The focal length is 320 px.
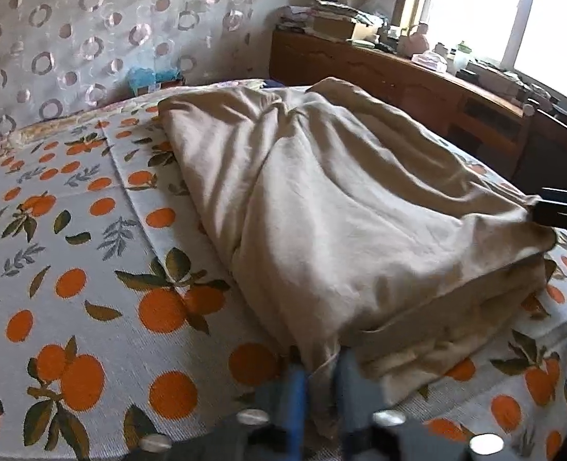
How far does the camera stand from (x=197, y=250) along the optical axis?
0.167 metres

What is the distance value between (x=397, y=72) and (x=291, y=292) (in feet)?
4.925

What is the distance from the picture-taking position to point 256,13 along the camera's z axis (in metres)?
1.757

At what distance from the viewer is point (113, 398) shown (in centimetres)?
10.0

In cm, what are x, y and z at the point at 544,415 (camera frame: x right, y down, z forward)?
(13.4, 9.1, 10.2)

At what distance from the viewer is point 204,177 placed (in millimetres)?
200

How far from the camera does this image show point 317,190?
180mm

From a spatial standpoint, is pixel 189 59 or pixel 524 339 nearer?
pixel 524 339

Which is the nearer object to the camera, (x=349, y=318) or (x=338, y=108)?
(x=349, y=318)

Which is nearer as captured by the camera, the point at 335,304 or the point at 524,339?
the point at 335,304

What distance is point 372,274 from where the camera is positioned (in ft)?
0.409

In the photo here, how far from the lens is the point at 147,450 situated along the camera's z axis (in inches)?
2.29

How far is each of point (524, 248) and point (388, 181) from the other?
10.4 cm

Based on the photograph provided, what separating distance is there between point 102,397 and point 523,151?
34.21 inches

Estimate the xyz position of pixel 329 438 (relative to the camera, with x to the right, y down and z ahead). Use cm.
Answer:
(1.5, 7.4, 9.5)

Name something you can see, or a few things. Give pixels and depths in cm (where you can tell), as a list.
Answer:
- beige garment (345, 222): 15.7 cm
- orange-print bedspread (46, 305)
- wooden dresser (459, 93): 109.4 cm

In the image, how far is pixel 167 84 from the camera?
160.0cm

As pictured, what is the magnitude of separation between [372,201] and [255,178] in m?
0.072
